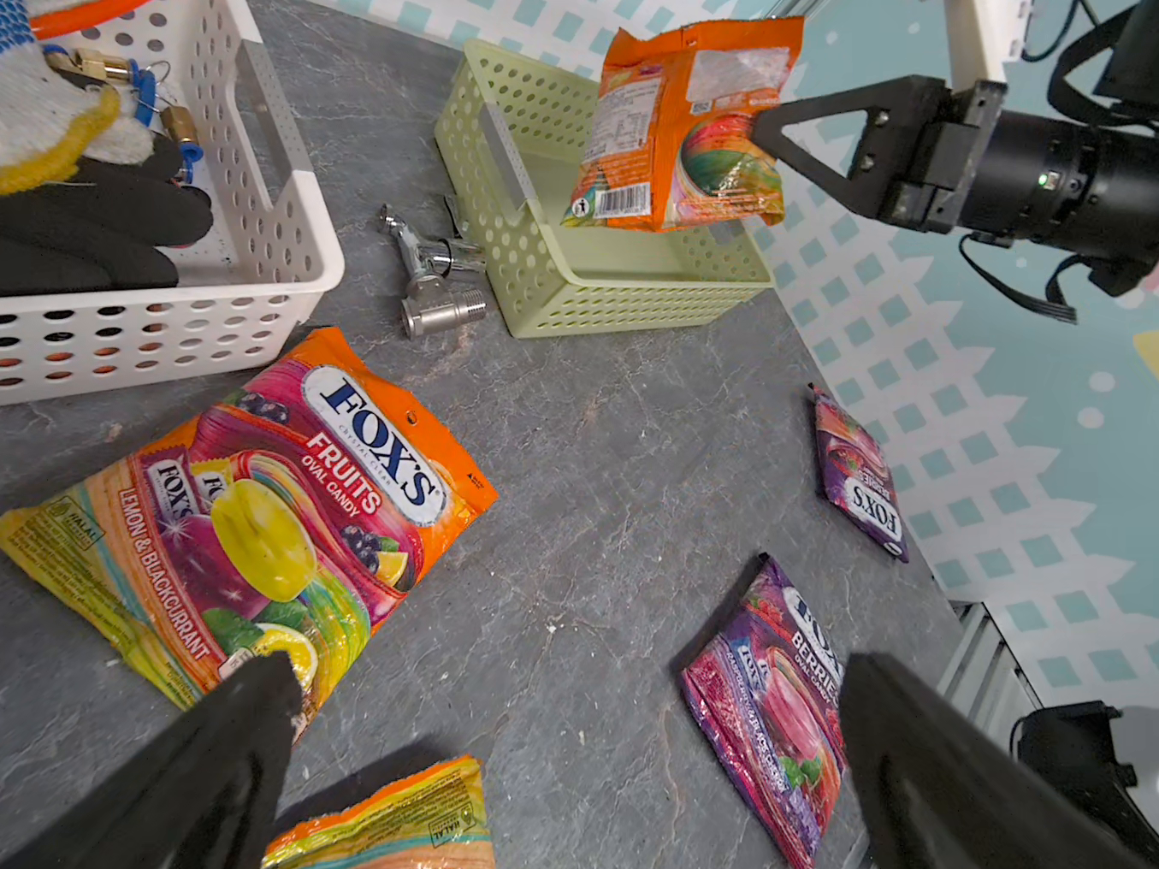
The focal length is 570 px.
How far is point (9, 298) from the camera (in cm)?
18.5
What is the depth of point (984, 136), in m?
0.266
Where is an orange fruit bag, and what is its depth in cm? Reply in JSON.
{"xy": [680, 127], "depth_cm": 34.9}
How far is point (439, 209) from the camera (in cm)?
45.2
